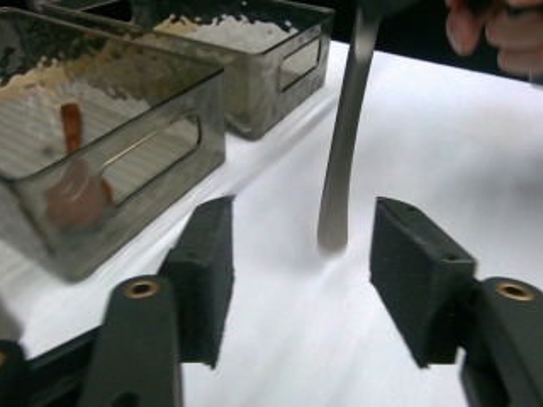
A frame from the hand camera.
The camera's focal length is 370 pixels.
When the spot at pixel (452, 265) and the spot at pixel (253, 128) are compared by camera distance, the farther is the spot at pixel (253, 128).
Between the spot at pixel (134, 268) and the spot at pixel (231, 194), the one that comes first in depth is the spot at pixel (134, 268).
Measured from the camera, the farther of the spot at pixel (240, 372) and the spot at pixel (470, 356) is the spot at pixel (240, 372).
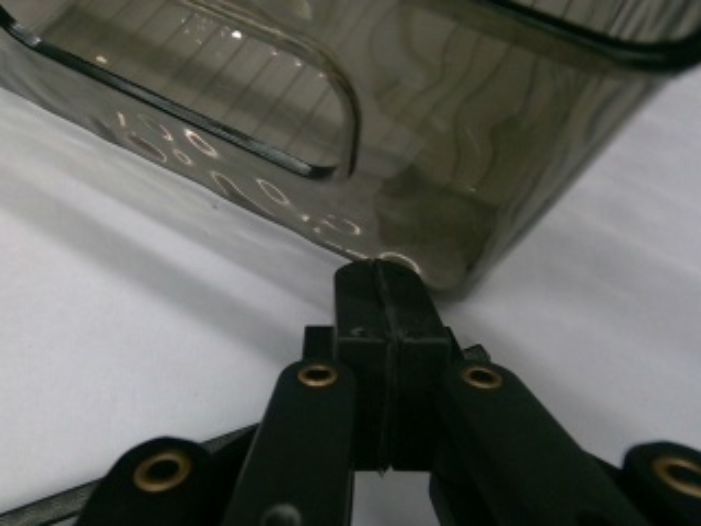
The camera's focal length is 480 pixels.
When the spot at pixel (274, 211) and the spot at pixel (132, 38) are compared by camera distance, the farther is the spot at pixel (132, 38).
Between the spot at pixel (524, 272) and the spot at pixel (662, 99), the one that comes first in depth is the spot at pixel (524, 272).
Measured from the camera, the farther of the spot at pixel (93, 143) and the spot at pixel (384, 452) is the spot at pixel (93, 143).
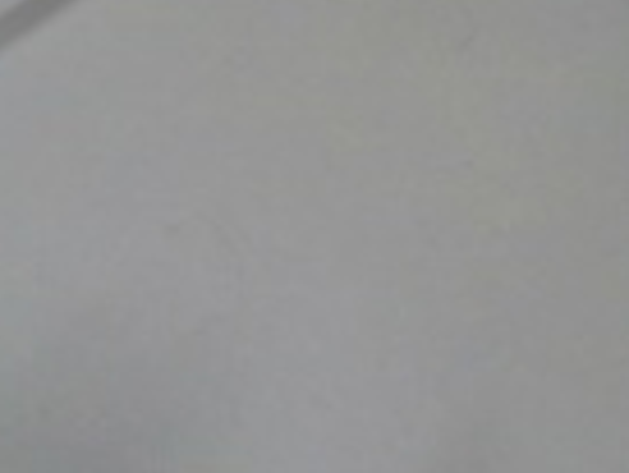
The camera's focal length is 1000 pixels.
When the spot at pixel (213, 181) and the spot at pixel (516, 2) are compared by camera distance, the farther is the spot at pixel (516, 2).
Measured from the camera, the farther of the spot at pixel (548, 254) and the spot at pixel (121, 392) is the spot at pixel (548, 254).
